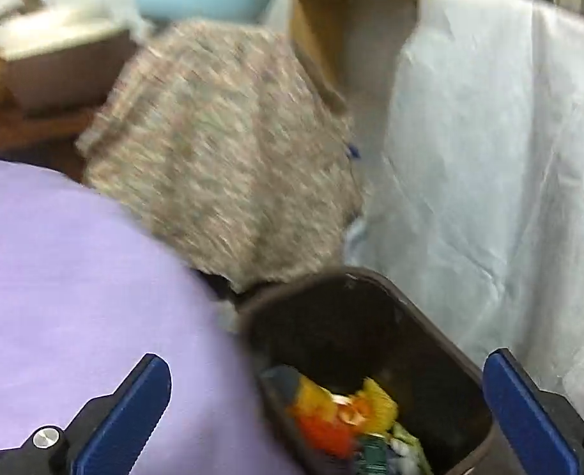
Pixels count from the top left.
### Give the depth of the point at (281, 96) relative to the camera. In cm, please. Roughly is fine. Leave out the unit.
71

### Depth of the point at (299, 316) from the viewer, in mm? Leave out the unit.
512

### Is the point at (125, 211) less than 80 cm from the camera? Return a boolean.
True

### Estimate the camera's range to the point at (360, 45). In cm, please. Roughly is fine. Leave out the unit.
105

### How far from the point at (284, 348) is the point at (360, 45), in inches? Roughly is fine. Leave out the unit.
36

